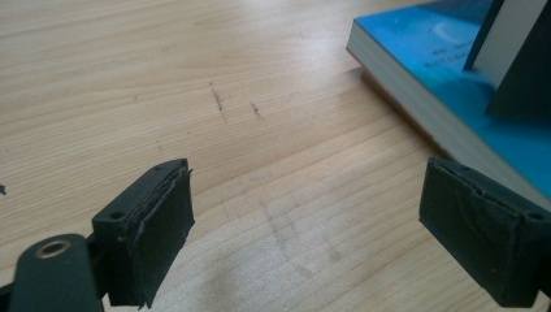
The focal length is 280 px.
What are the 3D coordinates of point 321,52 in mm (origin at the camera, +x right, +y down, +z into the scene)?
(36, -82, 224)

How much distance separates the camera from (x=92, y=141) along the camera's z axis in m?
0.17

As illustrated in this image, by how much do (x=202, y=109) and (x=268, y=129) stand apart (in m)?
0.05

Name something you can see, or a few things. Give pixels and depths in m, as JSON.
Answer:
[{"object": "blue book", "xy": [454, 111], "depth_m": 0.139}]

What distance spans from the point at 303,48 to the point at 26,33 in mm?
233

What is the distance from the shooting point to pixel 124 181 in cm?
15.6

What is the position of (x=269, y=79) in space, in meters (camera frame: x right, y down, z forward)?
(-0.005, -0.055, 0.205)

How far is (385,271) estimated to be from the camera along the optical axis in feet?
0.43

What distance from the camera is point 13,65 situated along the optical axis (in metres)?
0.21

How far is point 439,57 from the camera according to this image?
0.16 metres

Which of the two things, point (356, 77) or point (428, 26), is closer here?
point (428, 26)

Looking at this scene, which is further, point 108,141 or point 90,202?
point 108,141

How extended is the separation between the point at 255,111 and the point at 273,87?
2.6 cm

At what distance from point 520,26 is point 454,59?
1.35 inches

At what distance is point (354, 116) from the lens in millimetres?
185

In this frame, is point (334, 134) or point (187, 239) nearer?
point (187, 239)

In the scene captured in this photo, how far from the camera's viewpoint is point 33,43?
0.23 metres

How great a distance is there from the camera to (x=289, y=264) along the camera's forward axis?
132 mm
